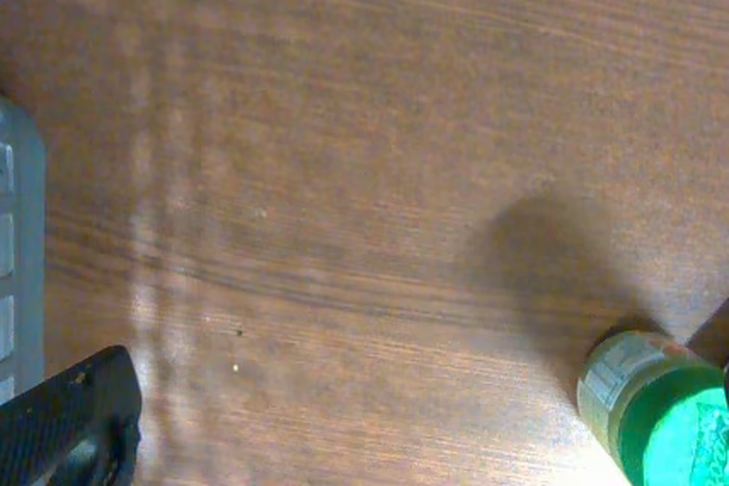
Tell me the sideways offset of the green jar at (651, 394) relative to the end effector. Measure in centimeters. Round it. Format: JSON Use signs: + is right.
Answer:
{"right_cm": 10}
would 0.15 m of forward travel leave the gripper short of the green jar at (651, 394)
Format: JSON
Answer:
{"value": false}
